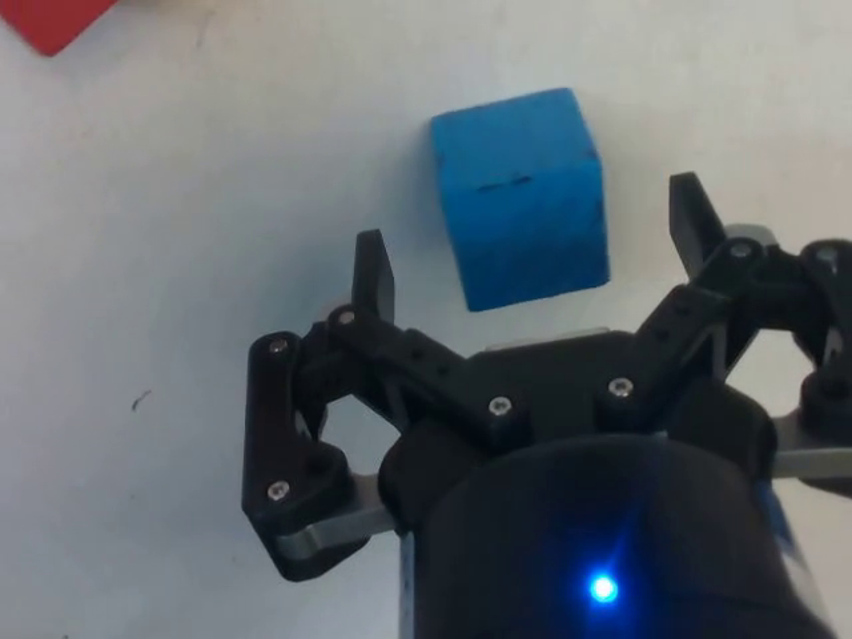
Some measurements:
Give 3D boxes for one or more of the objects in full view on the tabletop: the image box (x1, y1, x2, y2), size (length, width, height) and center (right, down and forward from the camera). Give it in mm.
- blue cube: [431, 89, 610, 310]; [48, 48, 52]; [31, -42, 274] mm

